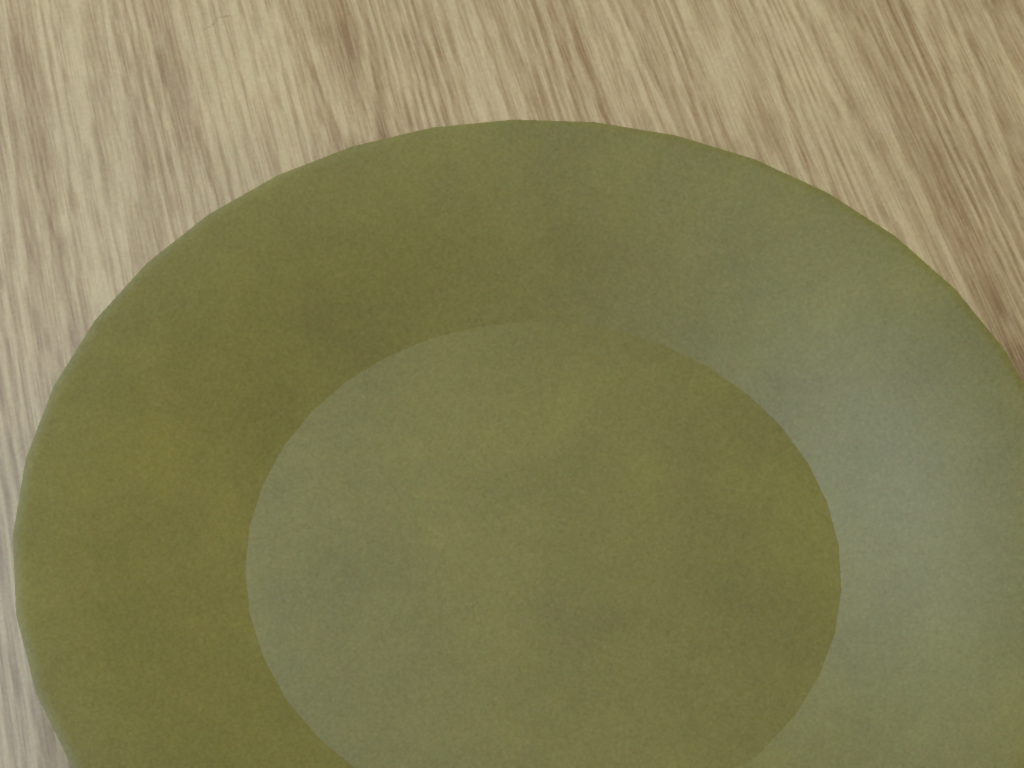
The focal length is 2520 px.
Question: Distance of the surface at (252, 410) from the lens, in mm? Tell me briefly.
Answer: Along the camera's viewing axis, the surface at (252, 410) is 665 millimetres out.

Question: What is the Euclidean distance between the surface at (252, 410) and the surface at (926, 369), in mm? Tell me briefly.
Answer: distance from the surface at (252, 410) to the surface at (926, 369) is roughly 178 millimetres

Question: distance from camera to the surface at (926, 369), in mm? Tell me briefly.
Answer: In this image, the depth of the surface at (926, 369) is roughly 665 millimetres.

